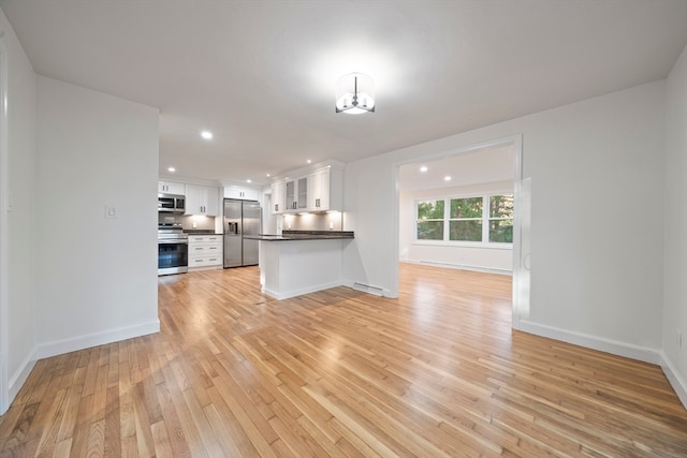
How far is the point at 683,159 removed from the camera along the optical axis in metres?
1.77

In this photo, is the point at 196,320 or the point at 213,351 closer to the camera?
the point at 213,351

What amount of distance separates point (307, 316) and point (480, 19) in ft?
10.3

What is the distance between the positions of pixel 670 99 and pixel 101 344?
17.5 feet

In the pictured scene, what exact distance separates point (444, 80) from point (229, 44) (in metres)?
1.68

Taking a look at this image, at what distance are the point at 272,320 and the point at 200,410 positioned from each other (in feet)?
4.98

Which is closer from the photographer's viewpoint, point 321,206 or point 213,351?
point 213,351

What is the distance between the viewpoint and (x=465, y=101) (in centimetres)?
244

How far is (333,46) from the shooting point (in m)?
1.71

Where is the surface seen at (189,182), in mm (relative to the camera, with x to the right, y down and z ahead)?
(-3965, -1188, 6422)

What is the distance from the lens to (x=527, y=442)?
1316mm

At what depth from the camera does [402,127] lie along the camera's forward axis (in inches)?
122

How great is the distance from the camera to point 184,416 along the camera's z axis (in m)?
1.47

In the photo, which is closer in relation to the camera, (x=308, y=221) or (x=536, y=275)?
(x=536, y=275)

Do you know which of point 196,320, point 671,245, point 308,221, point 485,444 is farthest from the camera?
point 308,221

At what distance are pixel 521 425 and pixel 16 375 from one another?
3249mm

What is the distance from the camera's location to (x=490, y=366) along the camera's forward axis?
2059 mm

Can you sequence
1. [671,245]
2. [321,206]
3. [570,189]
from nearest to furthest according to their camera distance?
[671,245] → [570,189] → [321,206]

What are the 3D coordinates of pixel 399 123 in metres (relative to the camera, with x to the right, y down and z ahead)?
(0.68, -1.27, 3.01)

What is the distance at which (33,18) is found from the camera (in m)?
1.51

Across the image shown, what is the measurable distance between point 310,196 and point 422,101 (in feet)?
10.1

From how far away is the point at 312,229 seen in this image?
574 centimetres

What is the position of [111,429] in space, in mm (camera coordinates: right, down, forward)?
(-1278, 1104, 1372)
